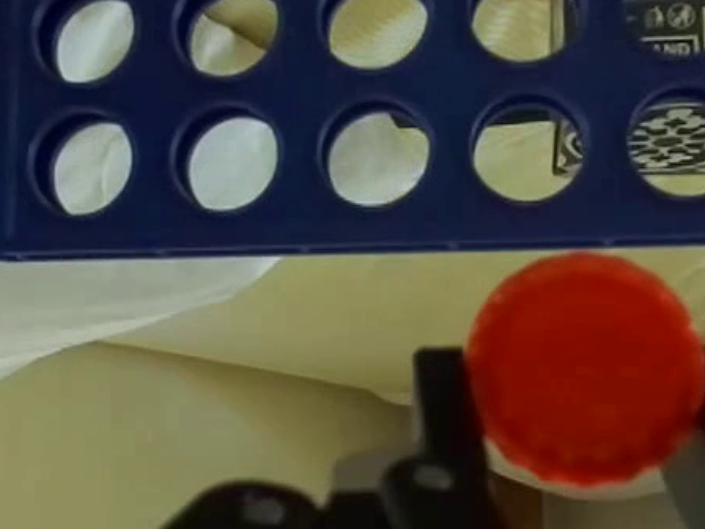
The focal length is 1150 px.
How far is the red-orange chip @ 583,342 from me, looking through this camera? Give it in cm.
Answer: It's roughly 15.2 centimeters from the lens.
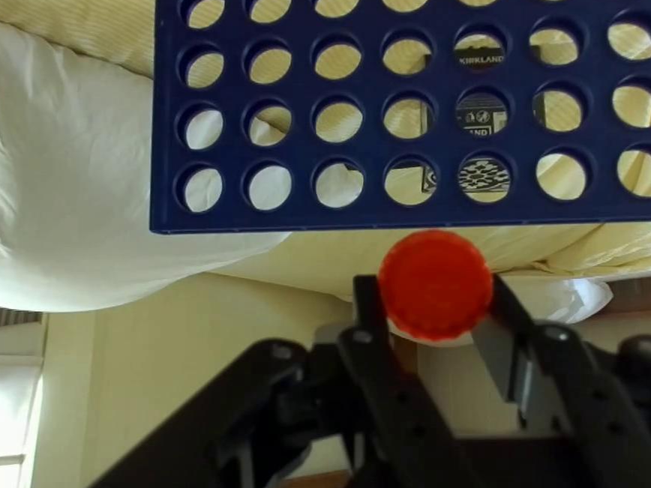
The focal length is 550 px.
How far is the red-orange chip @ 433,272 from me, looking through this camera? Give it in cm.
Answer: It's roughly 15.4 centimeters from the lens.
